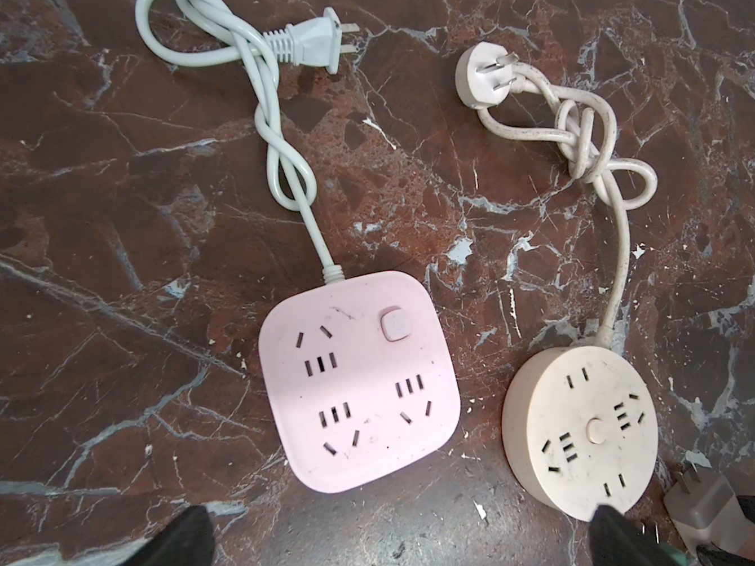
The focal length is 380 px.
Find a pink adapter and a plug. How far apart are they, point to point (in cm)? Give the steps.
Pink adapter: at (358, 372), depth ~ 20.1 cm
Plug: at (309, 43), depth ~ 22.2 cm
Gap in the image plane ~ 18.0 cm
Depth gap = 22.2 - 20.1 = 2.1 cm
Straight-line distance = sqrt(gap in the image plane**2 + depth gap**2) = sqrt(18.0**2 + 2.1**2) = 18.1 cm
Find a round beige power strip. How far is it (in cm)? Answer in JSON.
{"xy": [580, 419], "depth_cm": 23.8}
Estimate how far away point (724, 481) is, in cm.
27.2
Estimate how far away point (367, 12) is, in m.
0.264
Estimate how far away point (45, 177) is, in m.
0.197
